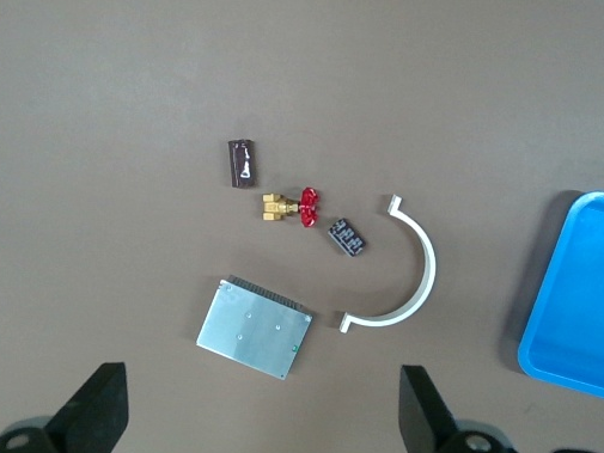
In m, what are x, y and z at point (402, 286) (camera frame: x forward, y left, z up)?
(0.649, -0.139, -0.083)

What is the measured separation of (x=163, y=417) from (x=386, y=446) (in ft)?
1.08

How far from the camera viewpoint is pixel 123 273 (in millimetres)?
651

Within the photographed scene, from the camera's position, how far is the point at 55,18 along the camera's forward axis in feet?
1.97

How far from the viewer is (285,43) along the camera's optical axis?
60.3 cm

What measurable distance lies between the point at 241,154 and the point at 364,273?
9.19 inches

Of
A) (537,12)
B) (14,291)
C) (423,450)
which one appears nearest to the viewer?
(423,450)

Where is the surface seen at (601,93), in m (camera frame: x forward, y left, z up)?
(0.609, -0.393, 0.175)

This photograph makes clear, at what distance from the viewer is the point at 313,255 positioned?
0.65m

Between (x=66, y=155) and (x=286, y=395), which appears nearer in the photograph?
(x=66, y=155)

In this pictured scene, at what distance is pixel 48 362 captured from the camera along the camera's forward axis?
0.67 metres

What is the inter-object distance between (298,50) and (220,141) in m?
0.16

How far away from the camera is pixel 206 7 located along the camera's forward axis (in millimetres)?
597

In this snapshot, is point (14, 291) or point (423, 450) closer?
point (423, 450)

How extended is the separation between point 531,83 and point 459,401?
0.45 m

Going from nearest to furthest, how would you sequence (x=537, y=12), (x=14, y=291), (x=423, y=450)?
(x=423, y=450) < (x=537, y=12) < (x=14, y=291)

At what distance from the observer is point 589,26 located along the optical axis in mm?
597

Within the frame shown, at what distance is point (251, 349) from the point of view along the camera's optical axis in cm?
62.6

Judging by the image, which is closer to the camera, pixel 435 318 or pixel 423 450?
pixel 423 450

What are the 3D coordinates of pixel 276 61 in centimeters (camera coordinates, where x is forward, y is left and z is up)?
(60.7, 3.3, 21.8)

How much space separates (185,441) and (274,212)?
37.1cm

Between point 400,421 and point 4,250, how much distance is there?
672 millimetres

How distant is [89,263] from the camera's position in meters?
0.65
